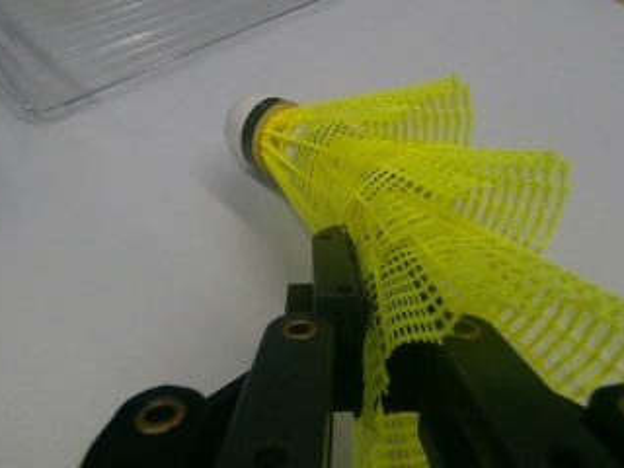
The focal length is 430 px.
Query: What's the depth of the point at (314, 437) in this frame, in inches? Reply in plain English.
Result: Roughly 1.9 inches.
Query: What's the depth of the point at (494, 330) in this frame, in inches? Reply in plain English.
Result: Roughly 2.8 inches.
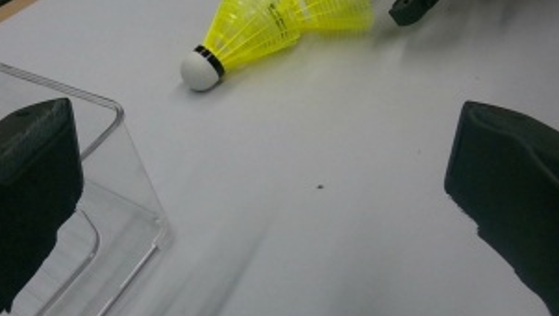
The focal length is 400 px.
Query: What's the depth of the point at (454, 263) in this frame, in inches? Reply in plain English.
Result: Roughly 6.9 inches.
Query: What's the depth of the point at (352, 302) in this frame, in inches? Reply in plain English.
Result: Roughly 6.6 inches.
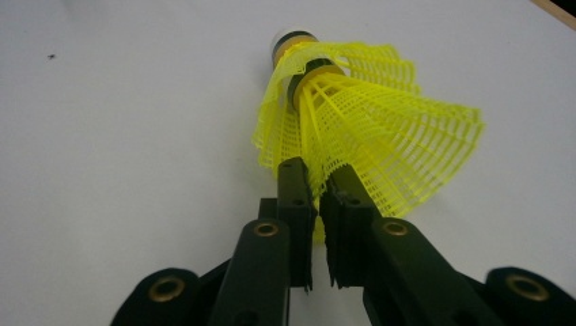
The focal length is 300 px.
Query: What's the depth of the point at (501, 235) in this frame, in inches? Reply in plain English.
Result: Roughly 5.3 inches.
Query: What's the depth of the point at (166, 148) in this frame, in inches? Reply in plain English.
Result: Roughly 5.0 inches.
